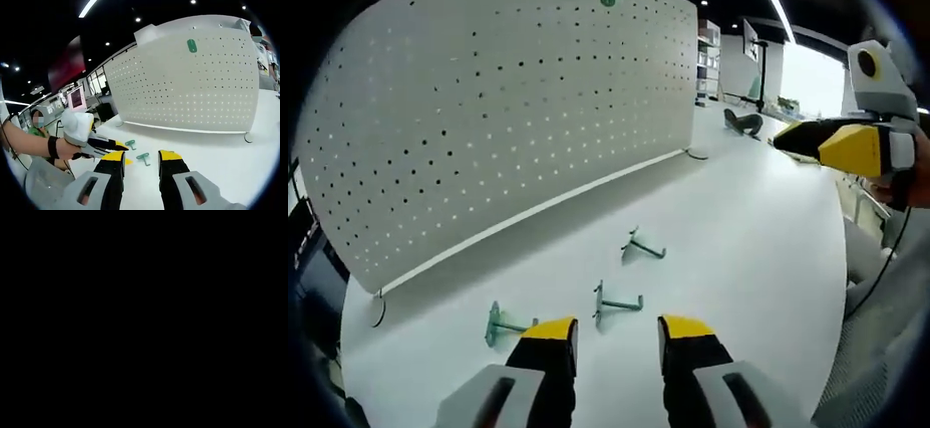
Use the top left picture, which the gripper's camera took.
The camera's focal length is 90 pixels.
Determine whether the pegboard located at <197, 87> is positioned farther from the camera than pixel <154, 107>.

No

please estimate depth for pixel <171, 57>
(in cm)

Depth: 26.2 centimeters.

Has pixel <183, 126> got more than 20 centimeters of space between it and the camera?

Yes

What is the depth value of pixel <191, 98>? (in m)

Somewhere near 0.283 meters.

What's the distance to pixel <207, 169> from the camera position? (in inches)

Pixel <207, 169> sits about 6.3 inches away.

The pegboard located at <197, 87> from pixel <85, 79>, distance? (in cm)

Estimated: 662.8 centimeters.

